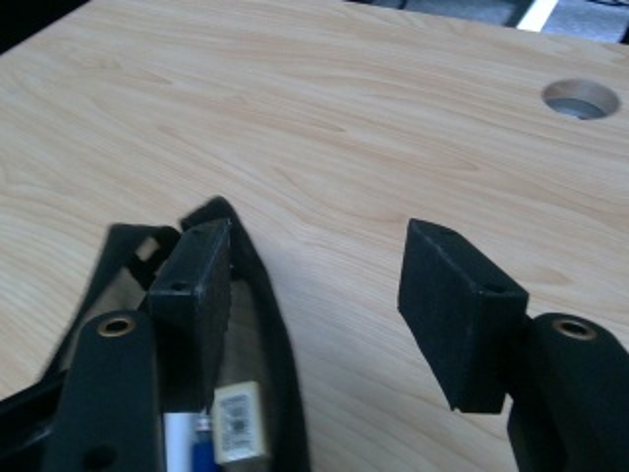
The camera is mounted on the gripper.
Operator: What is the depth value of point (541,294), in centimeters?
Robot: 23.7 cm
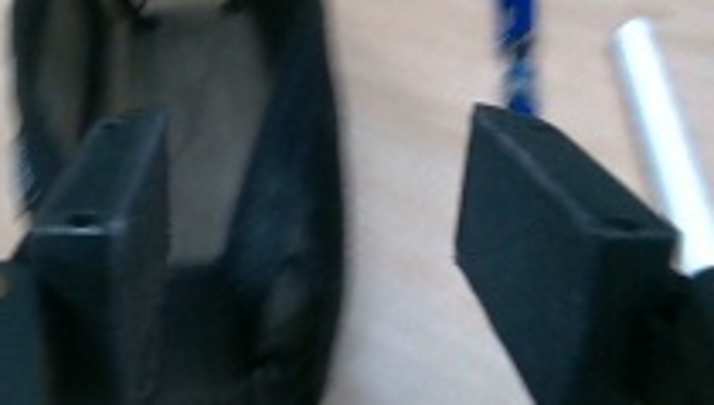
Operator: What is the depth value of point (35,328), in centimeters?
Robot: 6.2 cm
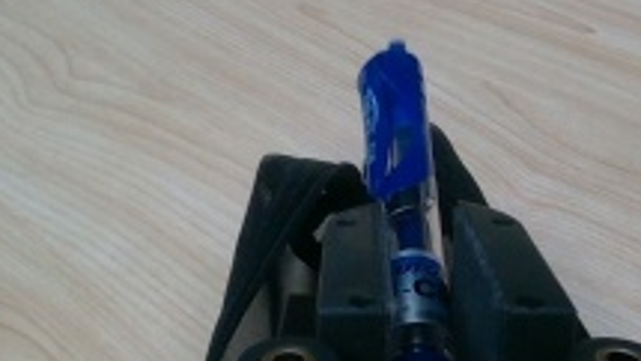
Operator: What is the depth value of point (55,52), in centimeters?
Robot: 37.3 cm
